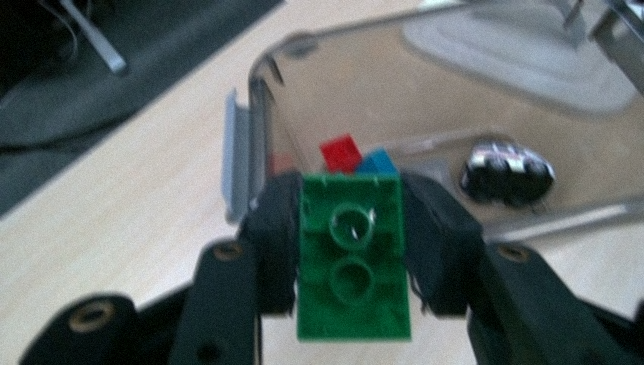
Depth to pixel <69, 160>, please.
1.250 m
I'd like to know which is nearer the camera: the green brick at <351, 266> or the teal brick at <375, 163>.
The green brick
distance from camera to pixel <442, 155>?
0.312 m
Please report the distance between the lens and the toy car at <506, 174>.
0.251 m
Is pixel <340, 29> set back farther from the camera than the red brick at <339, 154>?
No
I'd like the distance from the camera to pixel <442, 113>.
0.338 m
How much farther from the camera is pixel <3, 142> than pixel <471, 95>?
1.014 m
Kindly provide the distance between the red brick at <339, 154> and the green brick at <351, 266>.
0.220 m
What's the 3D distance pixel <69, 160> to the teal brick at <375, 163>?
1.405 m
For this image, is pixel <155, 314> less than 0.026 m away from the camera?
No
